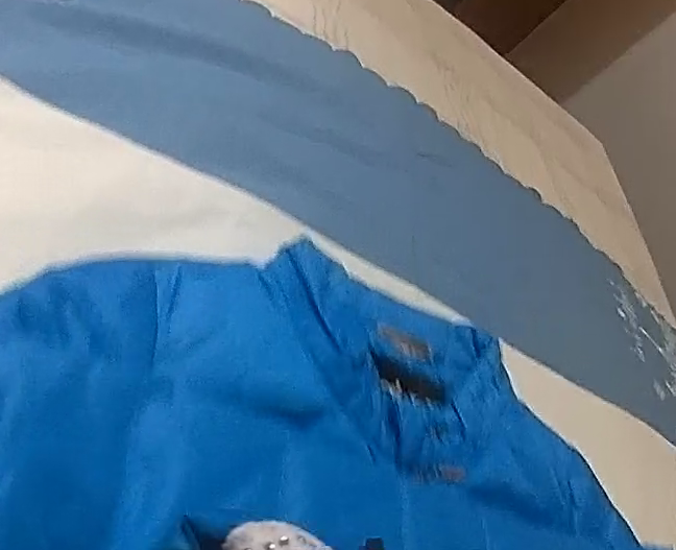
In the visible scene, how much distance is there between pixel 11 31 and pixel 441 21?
0.784 m

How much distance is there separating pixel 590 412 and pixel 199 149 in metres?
0.414

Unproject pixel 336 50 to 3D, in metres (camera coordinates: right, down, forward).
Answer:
(-0.001, -0.239, 0.650)

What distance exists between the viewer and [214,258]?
361 mm

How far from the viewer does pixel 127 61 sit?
1.375 ft

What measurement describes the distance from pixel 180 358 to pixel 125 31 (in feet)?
0.964

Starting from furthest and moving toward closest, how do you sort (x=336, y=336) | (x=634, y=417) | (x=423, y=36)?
(x=423, y=36)
(x=634, y=417)
(x=336, y=336)

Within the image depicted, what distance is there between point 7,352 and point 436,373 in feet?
0.856

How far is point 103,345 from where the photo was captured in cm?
24.7

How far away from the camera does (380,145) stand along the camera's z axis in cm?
57.2

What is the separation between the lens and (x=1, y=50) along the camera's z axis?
0.350 m

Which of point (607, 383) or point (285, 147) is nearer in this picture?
point (285, 147)

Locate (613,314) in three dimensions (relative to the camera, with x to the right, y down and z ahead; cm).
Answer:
(34.1, 3.9, 74.1)

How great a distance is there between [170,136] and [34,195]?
0.377 ft

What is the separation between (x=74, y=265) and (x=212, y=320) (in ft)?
0.230

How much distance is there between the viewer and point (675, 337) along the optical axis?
35.28 inches

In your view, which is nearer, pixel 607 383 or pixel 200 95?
pixel 200 95

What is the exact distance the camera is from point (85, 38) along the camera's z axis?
0.406m

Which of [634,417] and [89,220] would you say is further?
[634,417]

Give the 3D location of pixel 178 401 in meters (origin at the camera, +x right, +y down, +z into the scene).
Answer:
(-0.066, 0.051, 0.254)

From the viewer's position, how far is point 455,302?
0.499 metres

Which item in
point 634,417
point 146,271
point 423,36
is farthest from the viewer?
point 423,36

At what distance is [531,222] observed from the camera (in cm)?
71.8
